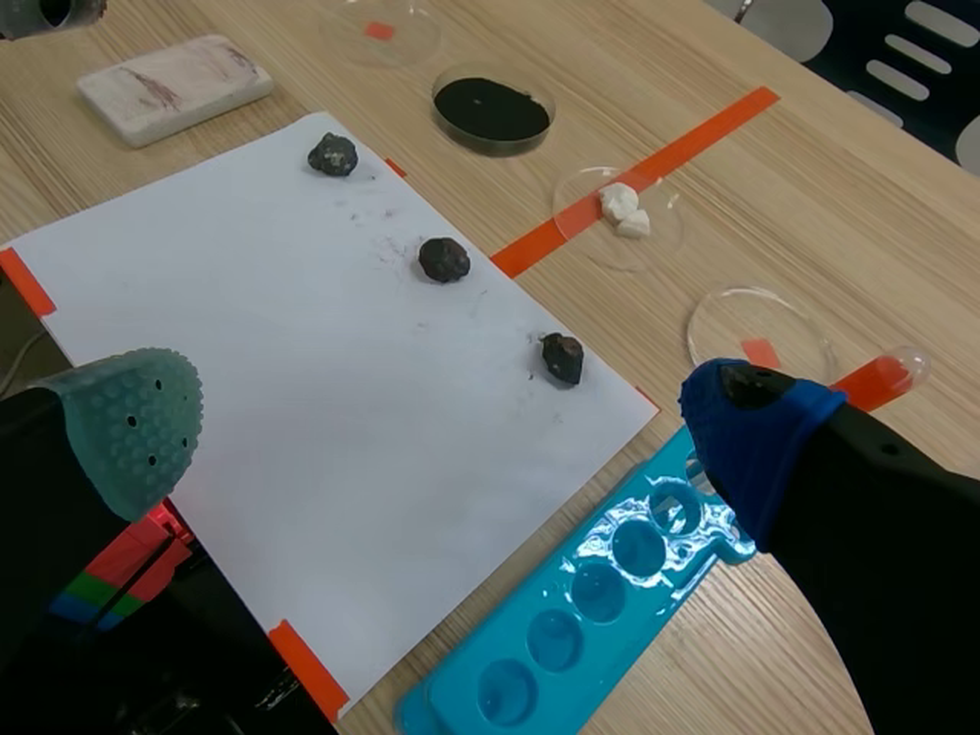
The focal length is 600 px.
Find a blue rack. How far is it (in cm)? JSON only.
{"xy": [636, 542], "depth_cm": 27.2}
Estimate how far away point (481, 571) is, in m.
0.270
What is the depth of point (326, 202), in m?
0.364
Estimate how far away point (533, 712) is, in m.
0.226
